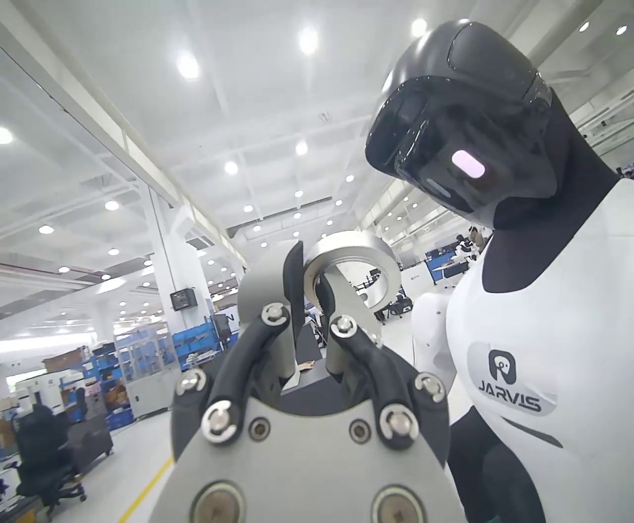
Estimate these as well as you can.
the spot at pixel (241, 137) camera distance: 486.5 cm
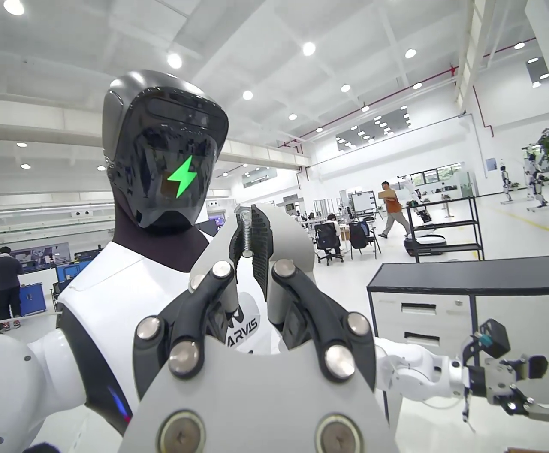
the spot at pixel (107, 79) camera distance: 365.0 cm
